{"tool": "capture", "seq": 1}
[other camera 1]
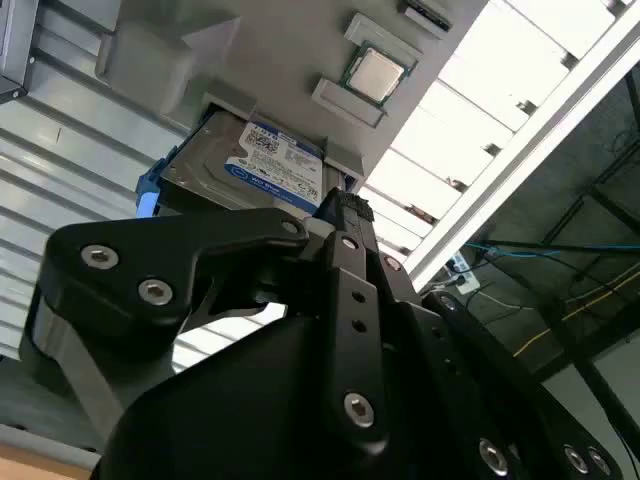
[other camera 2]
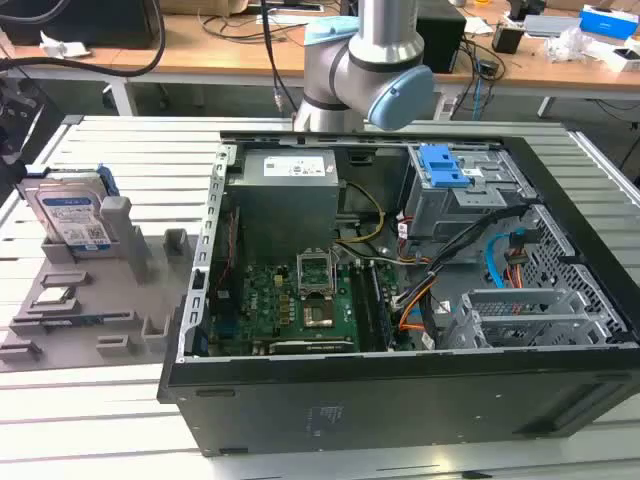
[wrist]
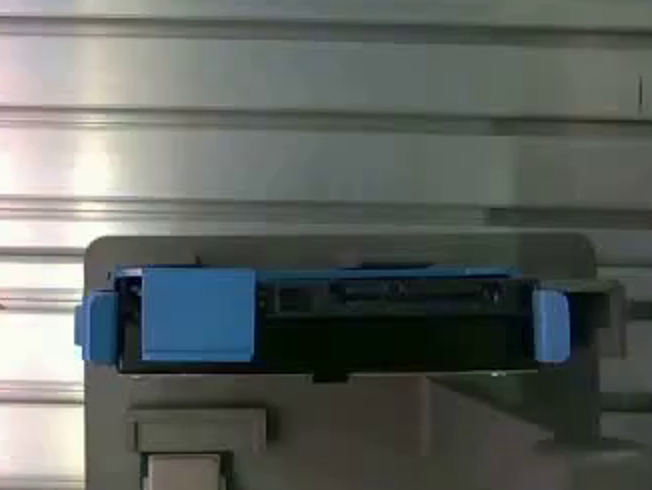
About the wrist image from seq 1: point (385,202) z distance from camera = 35.3 cm
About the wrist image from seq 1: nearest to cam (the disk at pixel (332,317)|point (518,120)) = the disk at pixel (332,317)
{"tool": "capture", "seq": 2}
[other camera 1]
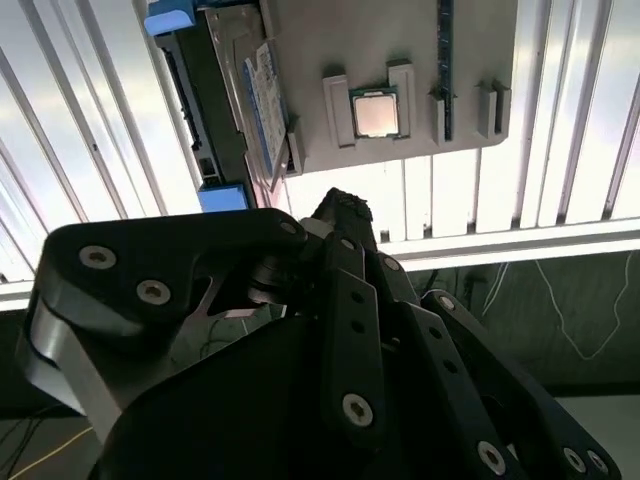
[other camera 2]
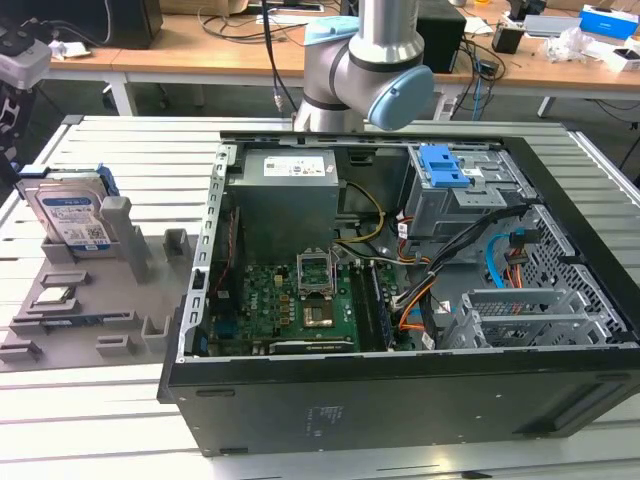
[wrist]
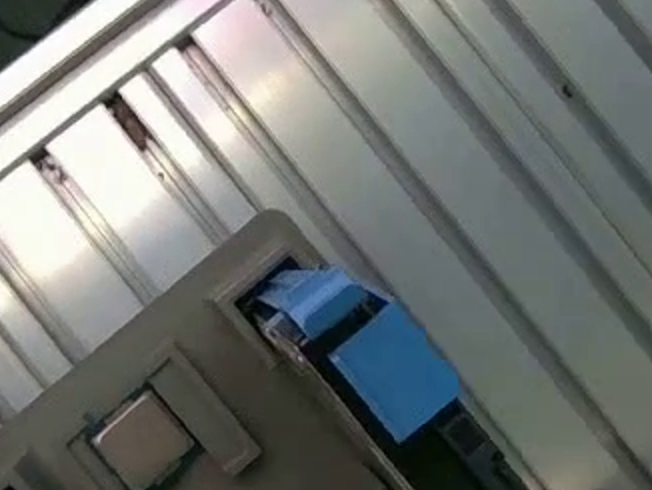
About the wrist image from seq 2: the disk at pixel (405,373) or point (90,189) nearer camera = the disk at pixel (405,373)
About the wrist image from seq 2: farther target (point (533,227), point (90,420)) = point (533,227)
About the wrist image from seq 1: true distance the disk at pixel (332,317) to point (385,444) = 16.7 cm
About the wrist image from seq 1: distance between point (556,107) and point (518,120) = 1.8 cm
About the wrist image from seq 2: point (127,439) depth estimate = 31.4 cm
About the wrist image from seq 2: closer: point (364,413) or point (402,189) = point (364,413)
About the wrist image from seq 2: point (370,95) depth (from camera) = 35.5 cm
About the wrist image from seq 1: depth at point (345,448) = 33.8 cm
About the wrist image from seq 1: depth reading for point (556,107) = 36.6 cm
